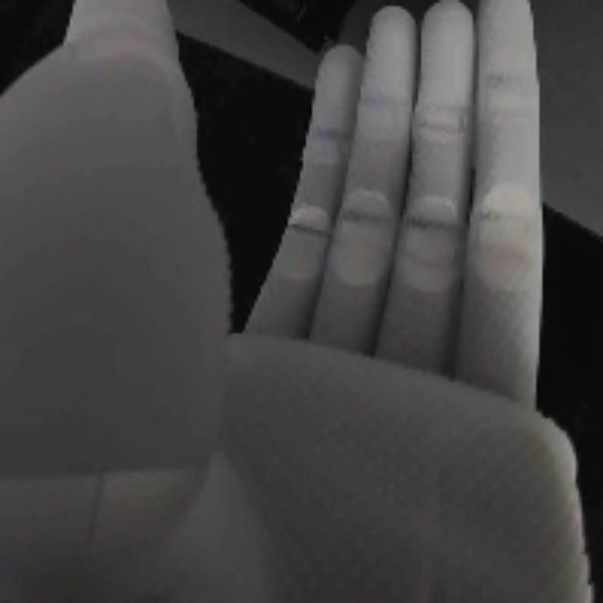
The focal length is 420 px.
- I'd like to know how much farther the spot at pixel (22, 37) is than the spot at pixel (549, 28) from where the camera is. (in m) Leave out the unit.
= 0.477
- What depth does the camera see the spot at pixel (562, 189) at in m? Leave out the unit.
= 0.221
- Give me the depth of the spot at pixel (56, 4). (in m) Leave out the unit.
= 0.604
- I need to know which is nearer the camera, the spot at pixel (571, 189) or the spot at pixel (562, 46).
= spot at pixel (562, 46)
